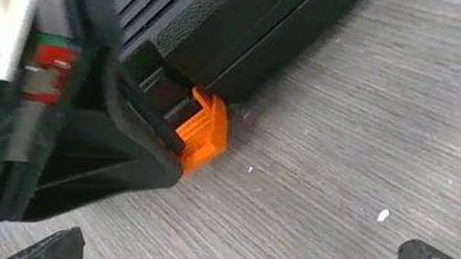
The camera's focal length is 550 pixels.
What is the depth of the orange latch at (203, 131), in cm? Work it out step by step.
Real size ≈ 4.3 cm
Edge pixels: (186, 175), (217, 97)
Size in pixels = √((217 - 186)² + (175 - 97)²) = 84 px
Distance = focal length × real size / size in pixels = 550 × 4.3 / 84 = 28.2 cm
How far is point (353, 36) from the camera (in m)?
0.269
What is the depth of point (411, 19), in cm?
25.1
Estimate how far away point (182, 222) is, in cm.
30.4
